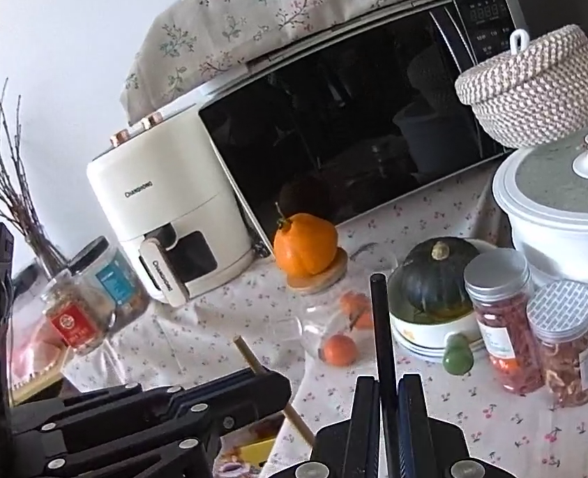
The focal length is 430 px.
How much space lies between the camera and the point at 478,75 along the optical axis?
38.5 cm

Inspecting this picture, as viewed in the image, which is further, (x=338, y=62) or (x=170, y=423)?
(x=338, y=62)

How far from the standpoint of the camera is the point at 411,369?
0.48 meters

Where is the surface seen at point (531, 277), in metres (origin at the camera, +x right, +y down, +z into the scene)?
(0.205, 0.031, 0.332)

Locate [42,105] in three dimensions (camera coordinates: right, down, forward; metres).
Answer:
(-0.593, -0.311, 0.838)

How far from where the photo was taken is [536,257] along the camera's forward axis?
0.33 meters

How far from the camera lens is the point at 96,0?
755mm

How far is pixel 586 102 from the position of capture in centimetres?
34.6

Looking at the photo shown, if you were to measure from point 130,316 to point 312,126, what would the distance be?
1.575 feet

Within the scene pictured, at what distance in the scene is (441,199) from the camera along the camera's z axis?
2.090 ft

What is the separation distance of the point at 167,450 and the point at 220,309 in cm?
60.1

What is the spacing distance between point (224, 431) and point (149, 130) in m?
0.56

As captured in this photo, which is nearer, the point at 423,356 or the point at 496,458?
the point at 496,458

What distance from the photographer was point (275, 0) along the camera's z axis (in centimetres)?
47.4

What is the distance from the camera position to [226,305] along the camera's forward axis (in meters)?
0.72

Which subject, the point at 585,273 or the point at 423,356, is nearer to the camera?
the point at 585,273

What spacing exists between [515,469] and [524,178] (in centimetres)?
27.7

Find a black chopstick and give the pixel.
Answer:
(383, 339)
